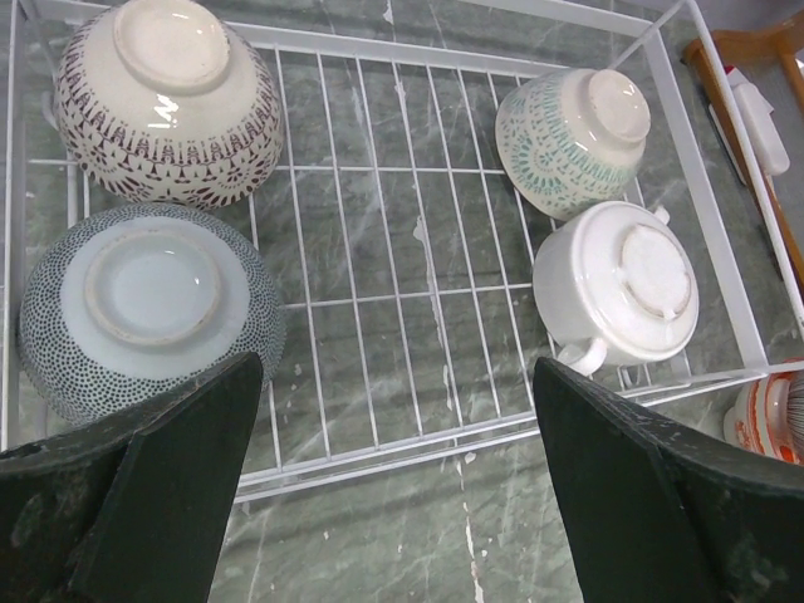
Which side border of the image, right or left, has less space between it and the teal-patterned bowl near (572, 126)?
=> Right
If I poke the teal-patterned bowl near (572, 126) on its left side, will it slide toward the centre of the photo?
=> No
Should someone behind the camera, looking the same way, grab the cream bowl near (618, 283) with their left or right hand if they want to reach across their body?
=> Left
